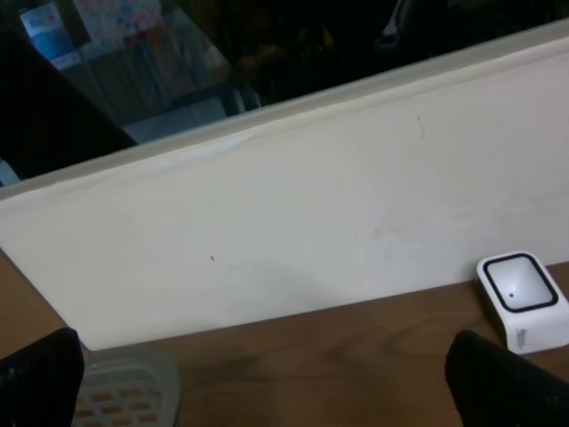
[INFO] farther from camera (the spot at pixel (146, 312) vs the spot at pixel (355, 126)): the spot at pixel (146, 312)
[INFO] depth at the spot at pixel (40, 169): 62.1cm
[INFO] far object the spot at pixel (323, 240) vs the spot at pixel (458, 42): the spot at pixel (323, 240)
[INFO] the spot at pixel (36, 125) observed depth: 58.1cm
